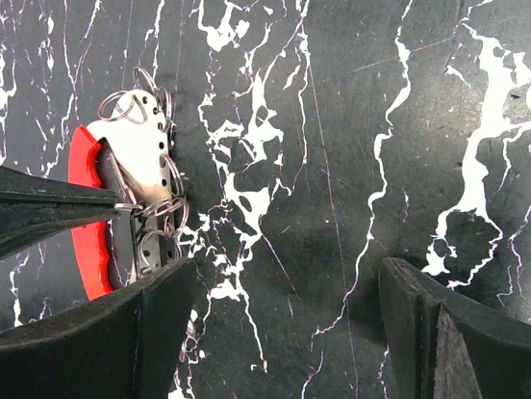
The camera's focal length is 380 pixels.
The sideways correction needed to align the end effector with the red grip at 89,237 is 0.128 metres left.
